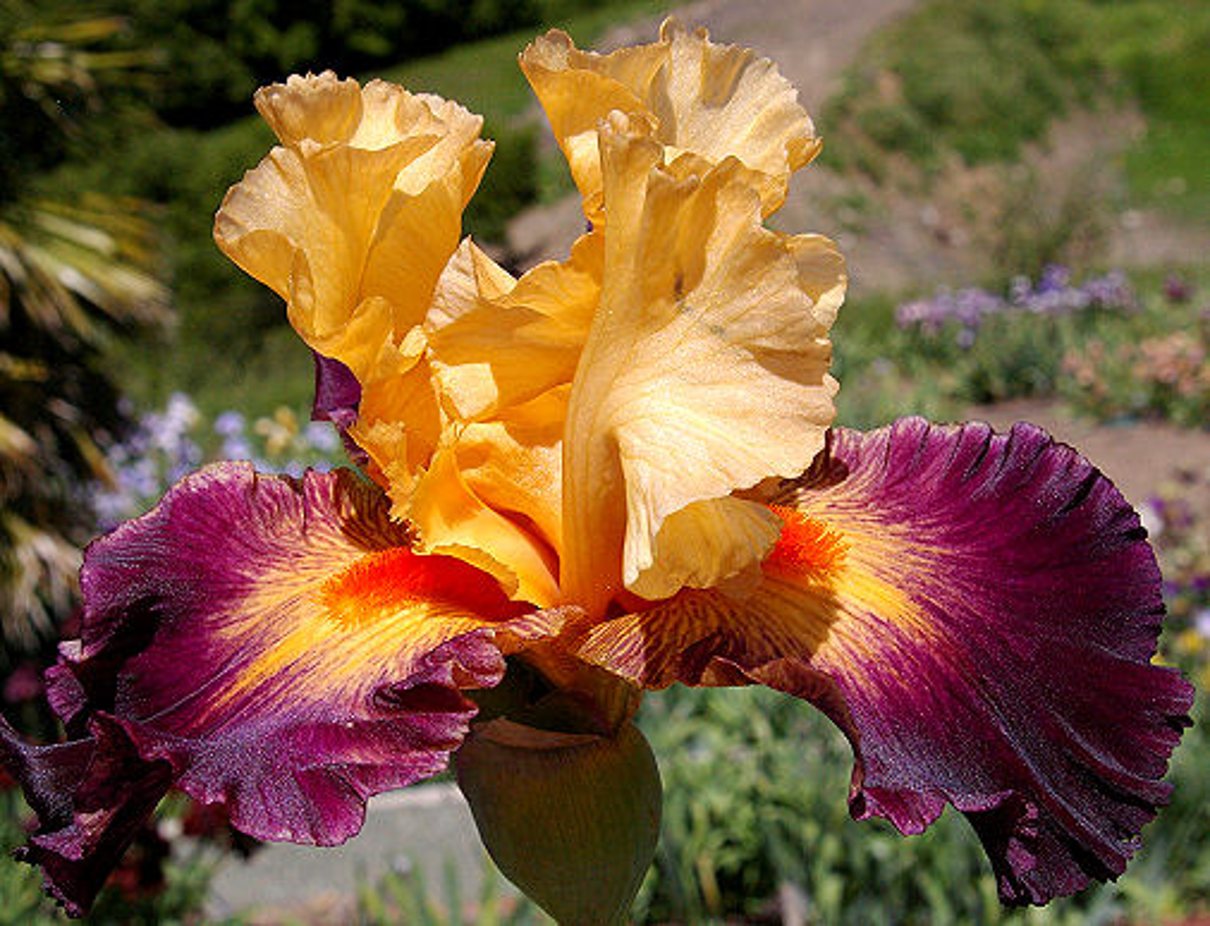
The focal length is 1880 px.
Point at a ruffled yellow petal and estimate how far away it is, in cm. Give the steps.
Location: (692, 376)
Opposite edges: (654, 592), (725, 161)
Size in the image = sqrt((725 - 654)**2 + (592 - 161)**2) = 437 px
True size ~ 5.5 cm
Depth = focal length * true size / size in the image = 1880 * 5.5 / 437 = 23.7 cm
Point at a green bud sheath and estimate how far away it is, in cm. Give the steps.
Location: (565, 814)
Opposite edges: (481, 726), (637, 891)
Size in the image = sqrt((637 - 481)**2 + (891 - 726)**2) = 227 px
True size ~ 3.0 cm
Depth = focal length * true size / size in the image = 1880 * 3.0 / 227 = 24.8 cm
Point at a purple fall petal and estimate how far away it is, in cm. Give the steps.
Location: (957, 644)
Opposite edges: (775, 549), (1168, 750)
Size in the image = sqrt((1168 - 775)**2 + (750 - 549)**2) = 441 px
True size ~ 5.7 cm
Depth = focal length * true size / size in the image = 1880 * 5.7 / 441 = 24.3 cm
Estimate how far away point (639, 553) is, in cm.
23.3
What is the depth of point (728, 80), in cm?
25.9
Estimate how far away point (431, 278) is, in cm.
26.1
